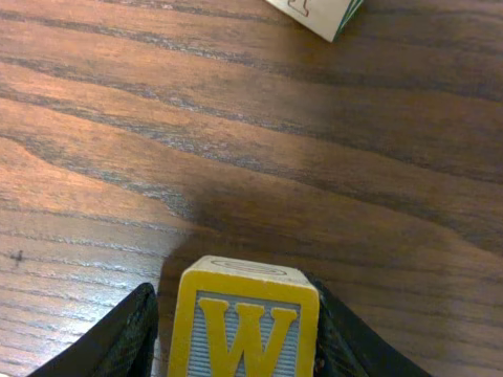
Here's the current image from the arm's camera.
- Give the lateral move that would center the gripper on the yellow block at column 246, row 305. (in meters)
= right by 0.005
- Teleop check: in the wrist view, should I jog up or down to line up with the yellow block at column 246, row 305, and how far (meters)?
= up by 0.020
